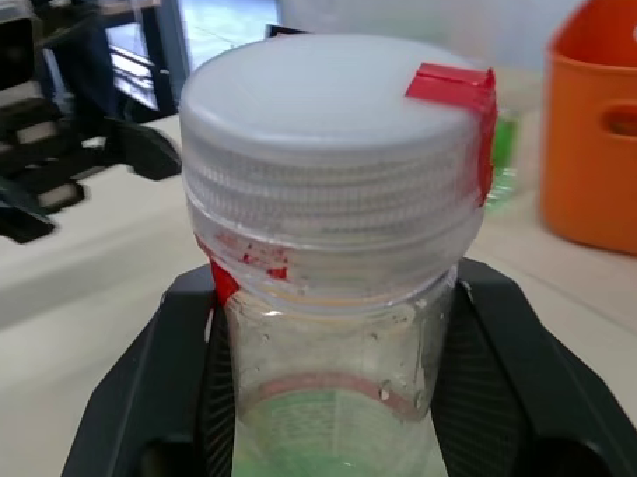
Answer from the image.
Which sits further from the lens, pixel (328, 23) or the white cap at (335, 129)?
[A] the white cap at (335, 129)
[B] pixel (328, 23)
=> [B]
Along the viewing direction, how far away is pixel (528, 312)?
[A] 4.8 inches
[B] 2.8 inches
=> [B]
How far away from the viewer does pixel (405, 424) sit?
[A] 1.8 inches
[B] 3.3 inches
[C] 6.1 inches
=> [B]
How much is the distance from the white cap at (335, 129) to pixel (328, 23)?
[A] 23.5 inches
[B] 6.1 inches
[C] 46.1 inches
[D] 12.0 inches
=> [A]
